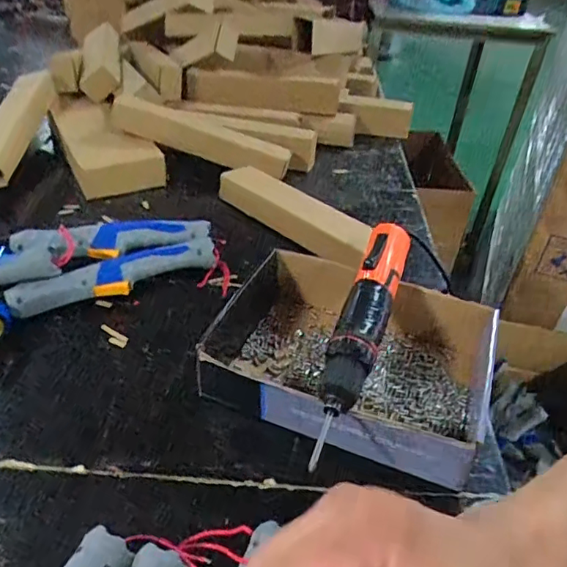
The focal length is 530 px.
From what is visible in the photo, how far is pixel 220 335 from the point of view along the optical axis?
544 mm

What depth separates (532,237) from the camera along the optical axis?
4.227ft

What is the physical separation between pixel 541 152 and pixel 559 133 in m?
0.067

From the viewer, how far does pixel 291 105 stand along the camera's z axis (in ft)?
3.377

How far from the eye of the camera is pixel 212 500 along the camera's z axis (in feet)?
1.339

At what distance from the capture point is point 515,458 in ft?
3.447

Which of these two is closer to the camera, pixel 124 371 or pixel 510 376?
pixel 124 371

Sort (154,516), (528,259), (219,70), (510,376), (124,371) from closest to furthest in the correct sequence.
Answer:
(154,516)
(124,371)
(219,70)
(510,376)
(528,259)

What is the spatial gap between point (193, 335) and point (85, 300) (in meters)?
0.128

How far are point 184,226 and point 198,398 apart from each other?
24.1 centimetres

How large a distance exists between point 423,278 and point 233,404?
11.90 inches

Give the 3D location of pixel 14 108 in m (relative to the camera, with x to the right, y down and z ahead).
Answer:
(-0.436, -0.283, 0.859)

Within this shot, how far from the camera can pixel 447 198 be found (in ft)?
4.855

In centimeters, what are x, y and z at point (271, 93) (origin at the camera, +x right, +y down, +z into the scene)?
(-2.3, -35.5, 98.9)

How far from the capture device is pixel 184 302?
0.586m

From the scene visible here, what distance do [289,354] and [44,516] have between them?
25.1 cm

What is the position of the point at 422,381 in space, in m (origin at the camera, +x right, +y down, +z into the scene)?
(0.134, 0.094, 0.511)

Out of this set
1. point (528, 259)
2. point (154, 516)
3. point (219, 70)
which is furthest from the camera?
point (528, 259)

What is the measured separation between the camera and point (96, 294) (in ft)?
1.862

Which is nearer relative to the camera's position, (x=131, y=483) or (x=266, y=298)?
(x=131, y=483)

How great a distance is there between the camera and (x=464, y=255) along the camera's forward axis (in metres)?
2.035

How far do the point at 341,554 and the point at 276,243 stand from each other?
21.44 inches

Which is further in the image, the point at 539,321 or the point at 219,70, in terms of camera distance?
the point at 539,321
